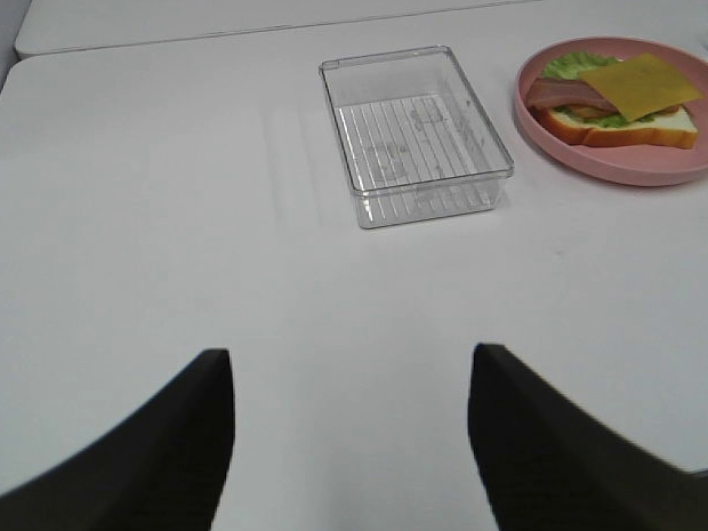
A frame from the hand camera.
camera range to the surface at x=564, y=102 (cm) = 53
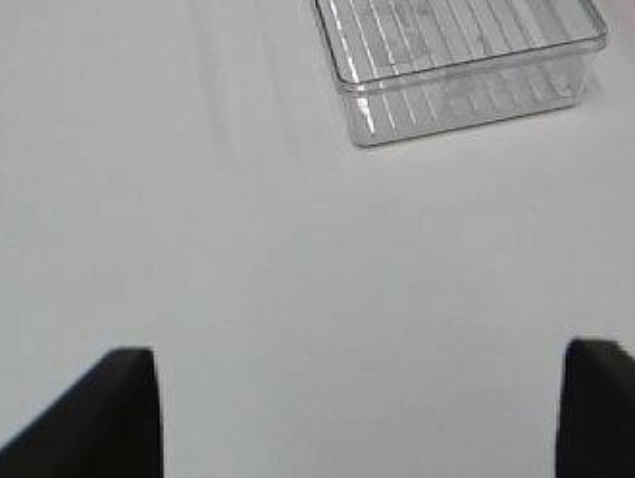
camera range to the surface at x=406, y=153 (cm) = 47
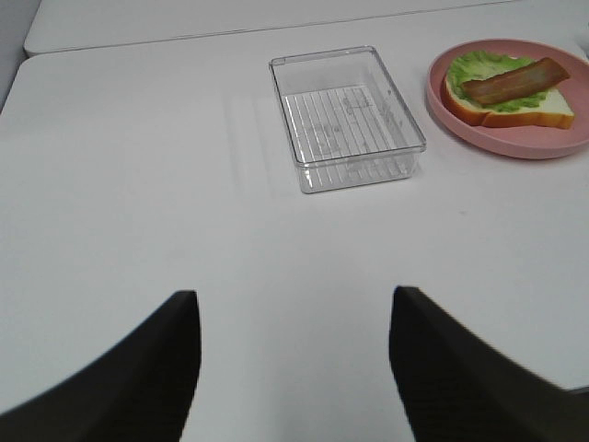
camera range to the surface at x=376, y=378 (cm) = 35
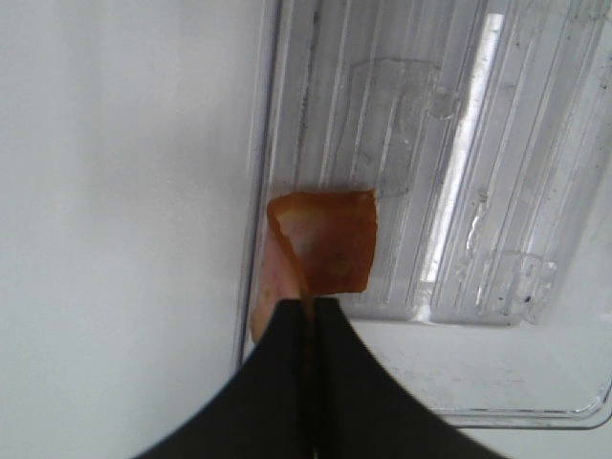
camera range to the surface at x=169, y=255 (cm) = 18
